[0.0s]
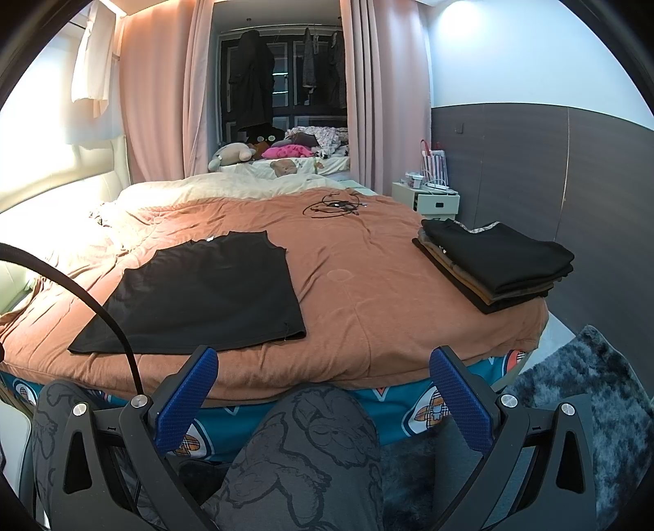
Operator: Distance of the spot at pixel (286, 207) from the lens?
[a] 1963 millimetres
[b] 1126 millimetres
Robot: [b] 1126 millimetres
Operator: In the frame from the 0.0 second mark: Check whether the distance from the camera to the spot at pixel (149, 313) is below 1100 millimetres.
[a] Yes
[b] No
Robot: [a] Yes
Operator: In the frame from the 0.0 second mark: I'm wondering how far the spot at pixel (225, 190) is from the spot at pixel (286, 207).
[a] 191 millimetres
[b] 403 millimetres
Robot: [b] 403 millimetres
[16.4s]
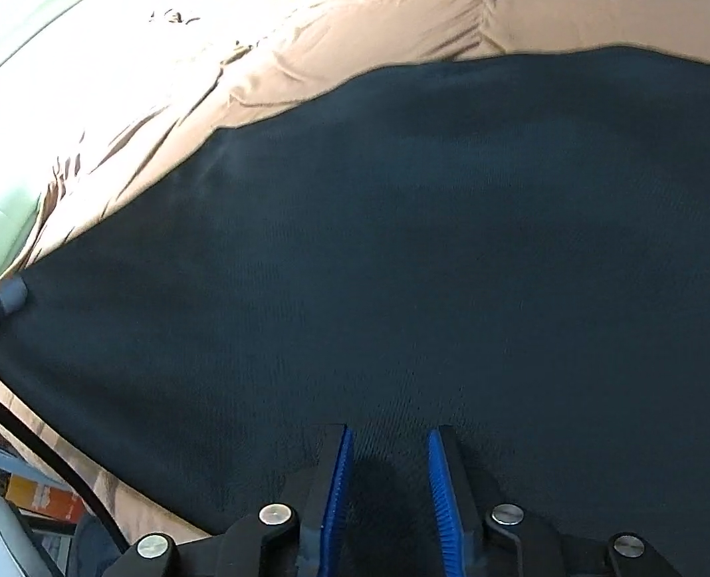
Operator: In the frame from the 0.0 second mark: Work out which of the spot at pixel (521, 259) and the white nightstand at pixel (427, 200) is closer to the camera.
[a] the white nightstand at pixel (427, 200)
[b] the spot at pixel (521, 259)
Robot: [b] the spot at pixel (521, 259)
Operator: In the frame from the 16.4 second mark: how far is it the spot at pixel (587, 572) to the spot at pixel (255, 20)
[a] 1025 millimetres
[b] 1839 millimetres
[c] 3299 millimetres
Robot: [a] 1025 millimetres
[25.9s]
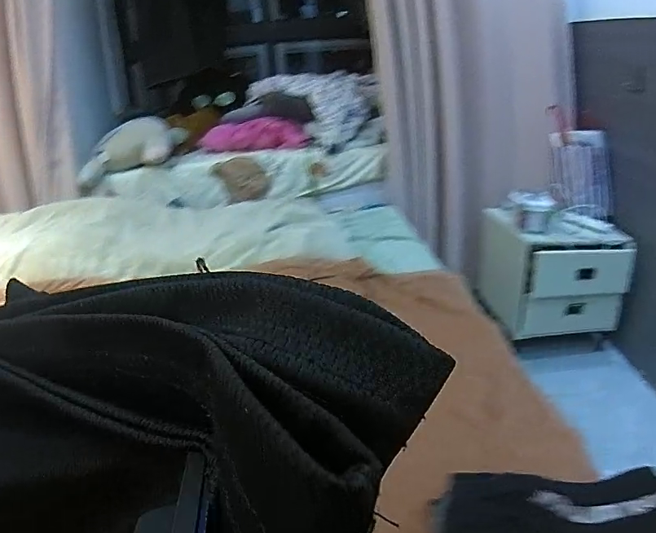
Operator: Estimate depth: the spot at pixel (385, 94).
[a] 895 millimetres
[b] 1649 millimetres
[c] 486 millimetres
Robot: [b] 1649 millimetres
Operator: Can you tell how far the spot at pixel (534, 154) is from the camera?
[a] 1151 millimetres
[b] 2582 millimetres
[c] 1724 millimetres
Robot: [c] 1724 millimetres
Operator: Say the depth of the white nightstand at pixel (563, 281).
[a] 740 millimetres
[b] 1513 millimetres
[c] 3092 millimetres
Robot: [b] 1513 millimetres
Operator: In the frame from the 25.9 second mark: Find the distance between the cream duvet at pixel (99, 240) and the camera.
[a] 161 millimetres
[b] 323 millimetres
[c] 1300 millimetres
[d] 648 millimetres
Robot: [c] 1300 millimetres
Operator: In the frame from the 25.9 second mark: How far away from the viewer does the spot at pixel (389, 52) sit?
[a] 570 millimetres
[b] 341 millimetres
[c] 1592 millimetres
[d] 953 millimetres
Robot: [c] 1592 millimetres
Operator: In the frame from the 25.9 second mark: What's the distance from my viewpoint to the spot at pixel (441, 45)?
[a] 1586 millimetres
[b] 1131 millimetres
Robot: [a] 1586 millimetres
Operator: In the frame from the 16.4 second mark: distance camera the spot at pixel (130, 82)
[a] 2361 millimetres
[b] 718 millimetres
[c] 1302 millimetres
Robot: [b] 718 millimetres
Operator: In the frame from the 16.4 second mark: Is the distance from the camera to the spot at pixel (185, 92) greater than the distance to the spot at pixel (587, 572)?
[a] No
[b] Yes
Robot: [b] Yes
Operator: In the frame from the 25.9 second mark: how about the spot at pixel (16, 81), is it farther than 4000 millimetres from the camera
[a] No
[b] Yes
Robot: [a] No
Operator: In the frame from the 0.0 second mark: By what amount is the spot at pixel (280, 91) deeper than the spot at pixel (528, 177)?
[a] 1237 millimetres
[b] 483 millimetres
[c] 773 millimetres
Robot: [a] 1237 millimetres
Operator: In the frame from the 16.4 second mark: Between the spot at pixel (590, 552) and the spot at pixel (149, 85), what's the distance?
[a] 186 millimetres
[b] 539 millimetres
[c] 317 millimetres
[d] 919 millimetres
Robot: [d] 919 millimetres
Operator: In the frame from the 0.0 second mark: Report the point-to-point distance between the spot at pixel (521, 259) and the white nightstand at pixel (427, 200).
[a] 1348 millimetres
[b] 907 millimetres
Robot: [a] 1348 millimetres
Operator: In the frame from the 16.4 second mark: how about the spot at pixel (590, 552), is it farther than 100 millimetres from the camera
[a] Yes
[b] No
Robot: [b] No
